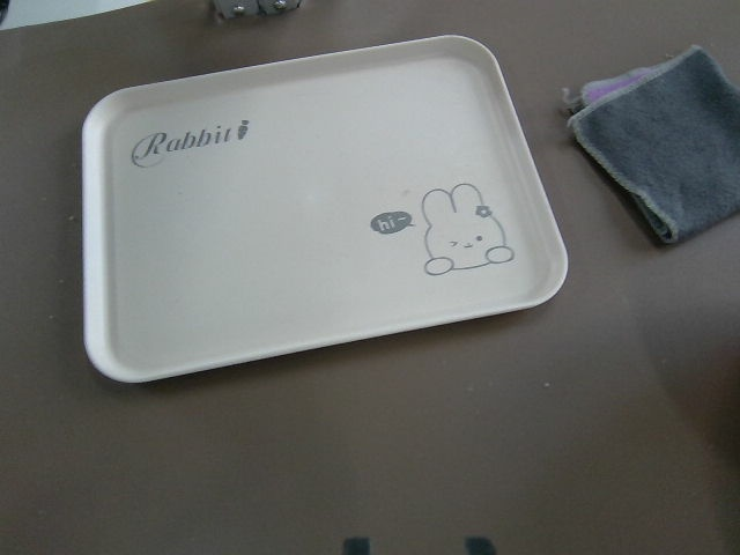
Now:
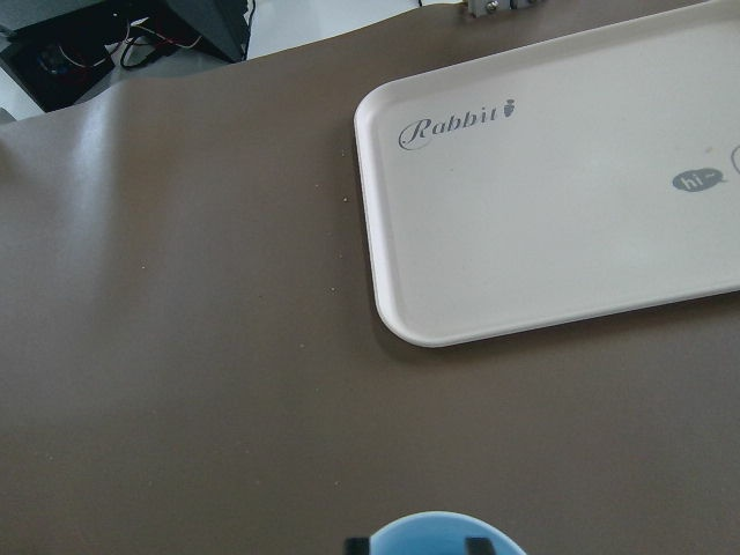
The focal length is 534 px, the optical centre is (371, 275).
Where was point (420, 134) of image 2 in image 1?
[154, 150]
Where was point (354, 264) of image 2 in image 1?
[73, 291]
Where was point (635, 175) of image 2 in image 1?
[341, 213]
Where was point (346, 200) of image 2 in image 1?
[71, 220]
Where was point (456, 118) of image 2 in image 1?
[191, 135]
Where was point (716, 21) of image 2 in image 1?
[438, 57]
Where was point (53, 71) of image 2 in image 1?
out of view
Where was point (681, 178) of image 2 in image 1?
[378, 220]
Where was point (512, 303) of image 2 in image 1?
[217, 337]
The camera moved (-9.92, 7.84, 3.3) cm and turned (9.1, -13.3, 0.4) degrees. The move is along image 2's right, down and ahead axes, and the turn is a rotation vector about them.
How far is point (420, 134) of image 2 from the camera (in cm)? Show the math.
Match in image 1: (154, 150)
Lens distortion: small
Without the rotation = (154, 150) rotated by (-9.1, 13.3, -0.4) degrees = (291, 243)
Parallax in x = 291 − 420 = -129 px
Pixels from centre = 291 − 371 = -80 px
Depth = (focal length × move right − pixels from centre × move ahead) / parallax = (534 × (-9.92) − (-80) × 3.3) / (-129) = (-5297.28 − (-264)) / (-129) = -5033.28 / (-129) = 39.0 cm
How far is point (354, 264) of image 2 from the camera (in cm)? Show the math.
Match in image 1: (73, 291)
Lens distortion: small
Without the rotation = (73, 291) rotated by (-9.1, 13.3, -0.4) degrees = (216, 373)
Parallax in x = 216 − 354 = -138 px
Pixels from centre = 216 − 371 = -155 px
Depth = (focal length × move right − pixels from centre × move ahead) / parallax = (534 × (-9.92) − (-155) × 3.3) / (-138) = (-5297.28 − (-511.5)) / (-138) = -4785.78 / (-138) = 34.7 cm
